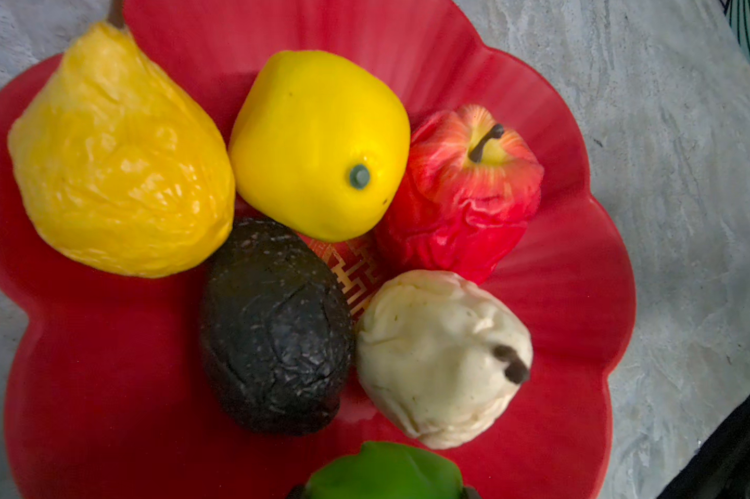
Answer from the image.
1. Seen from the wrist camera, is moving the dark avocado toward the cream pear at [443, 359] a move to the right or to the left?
right
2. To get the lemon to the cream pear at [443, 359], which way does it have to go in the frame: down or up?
down
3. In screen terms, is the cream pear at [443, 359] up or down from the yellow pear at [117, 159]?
down
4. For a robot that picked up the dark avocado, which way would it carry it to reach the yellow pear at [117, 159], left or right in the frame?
left
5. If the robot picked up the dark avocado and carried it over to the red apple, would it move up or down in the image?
up
